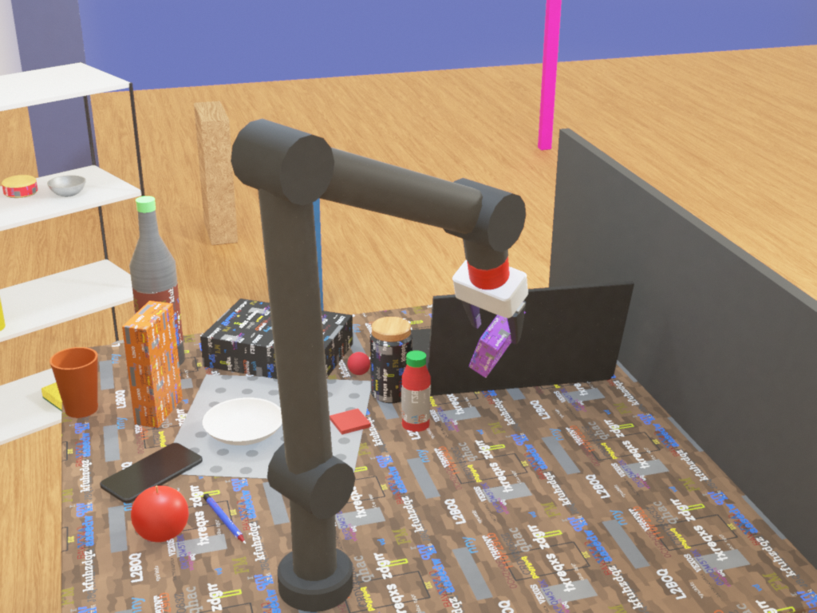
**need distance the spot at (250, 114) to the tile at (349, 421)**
about 13.1 feet

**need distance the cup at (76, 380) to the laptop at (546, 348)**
about 2.5 feet

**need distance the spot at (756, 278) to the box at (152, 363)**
about 2.9 feet

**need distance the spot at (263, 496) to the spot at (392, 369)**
about 1.0 feet

